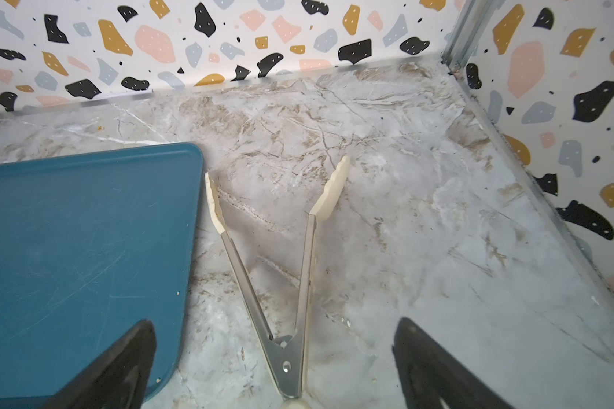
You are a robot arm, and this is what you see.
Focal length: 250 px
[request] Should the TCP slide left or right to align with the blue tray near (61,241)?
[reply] Left
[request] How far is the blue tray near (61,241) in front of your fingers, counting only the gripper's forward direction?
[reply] 17.6 cm
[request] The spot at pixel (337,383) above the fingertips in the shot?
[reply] No
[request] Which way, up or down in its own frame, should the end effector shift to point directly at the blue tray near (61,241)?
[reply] Down
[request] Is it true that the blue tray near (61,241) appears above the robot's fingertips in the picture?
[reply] Yes
